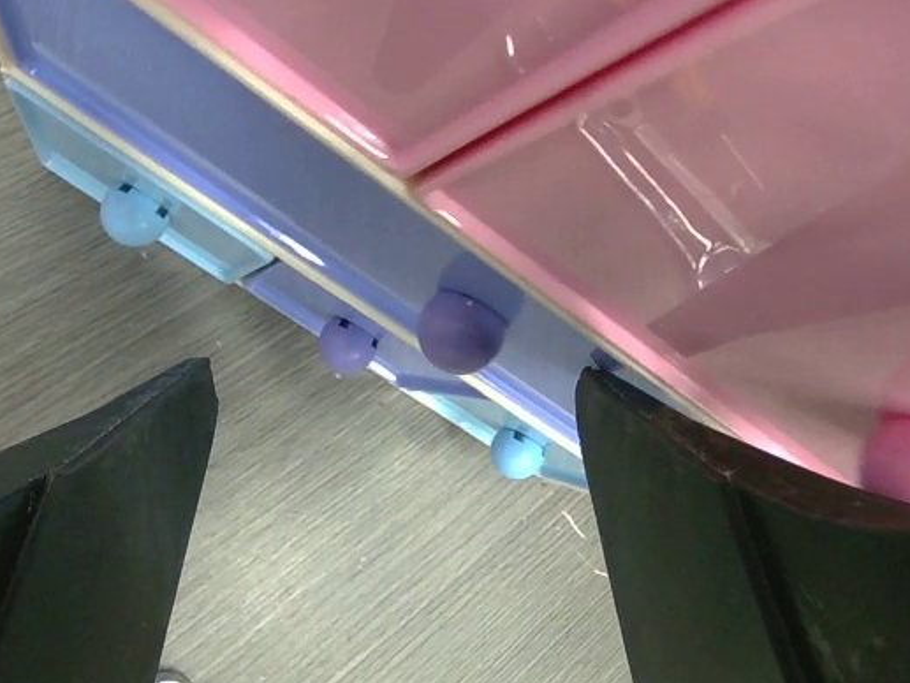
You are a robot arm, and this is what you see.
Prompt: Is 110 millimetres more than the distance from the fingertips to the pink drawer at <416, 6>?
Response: Yes.

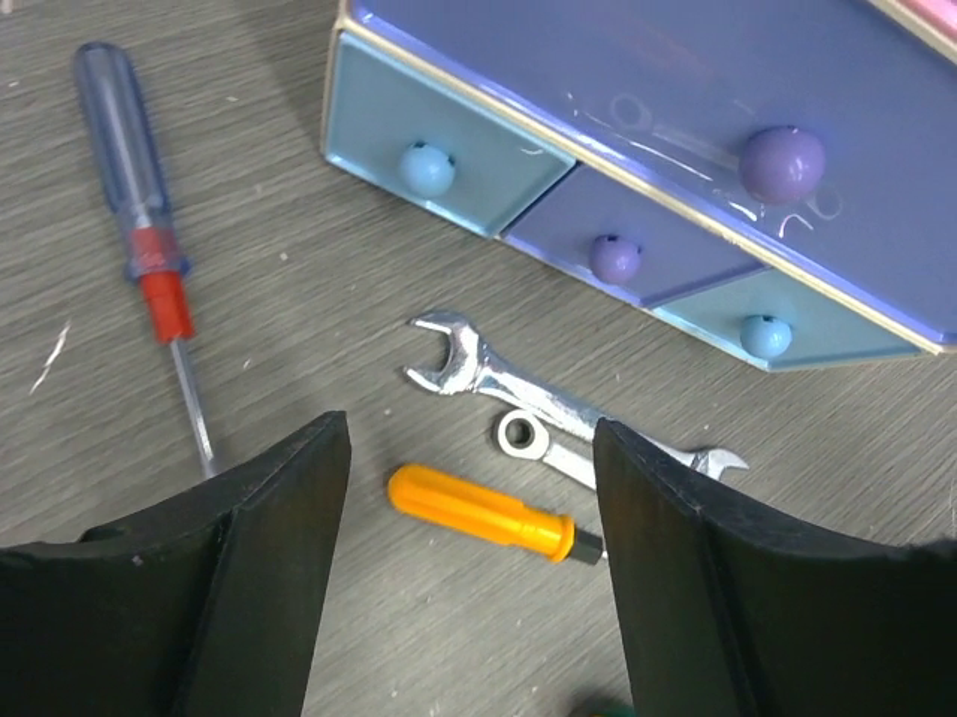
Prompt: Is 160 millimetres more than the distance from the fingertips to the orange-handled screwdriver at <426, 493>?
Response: Yes.

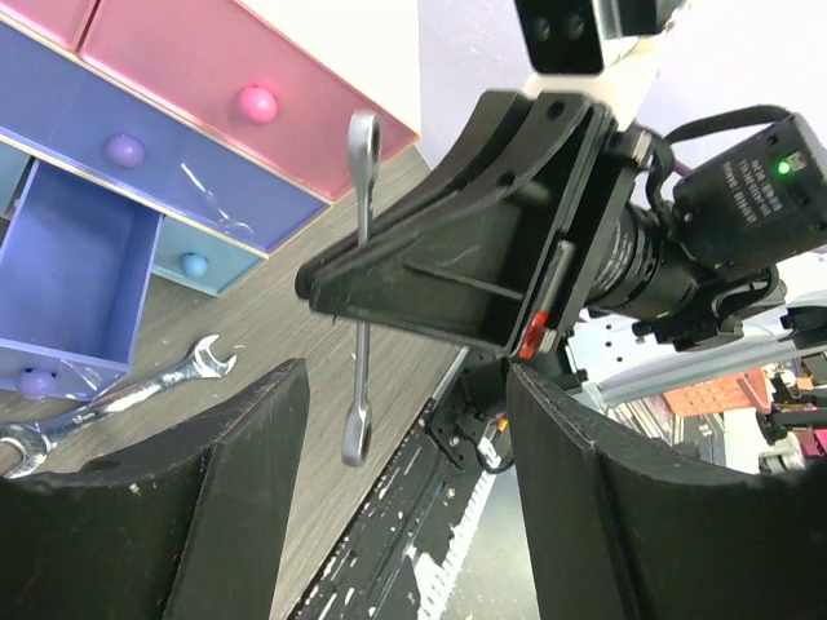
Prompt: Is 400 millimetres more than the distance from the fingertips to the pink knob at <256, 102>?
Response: Yes.

